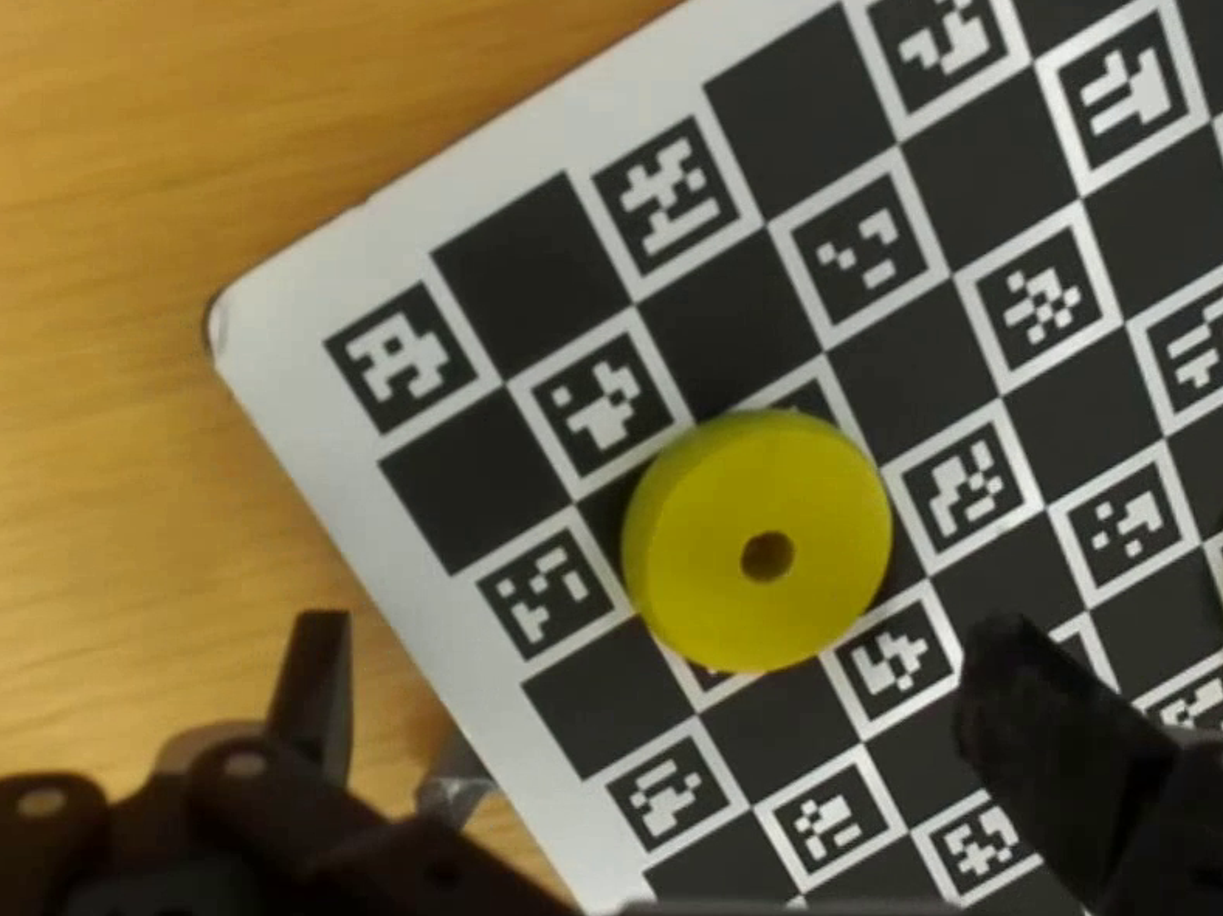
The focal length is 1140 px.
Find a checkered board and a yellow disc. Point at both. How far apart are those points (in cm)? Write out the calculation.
Checkered board: at (980, 197), depth ≈ 15.2 cm
Yellow disc: at (760, 530), depth ≈ 15.2 cm
Offset across the image ≈ 5.4 cm
Depth offset = 15.2 − 15.2 = 0.0 cm
Straight-line distance = √(offset across the image² + depth offset²) = √(5.4² + 0.0²) = 5.4 cm
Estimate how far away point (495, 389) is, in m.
0.15
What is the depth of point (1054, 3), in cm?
14.6
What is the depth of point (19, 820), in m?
0.10
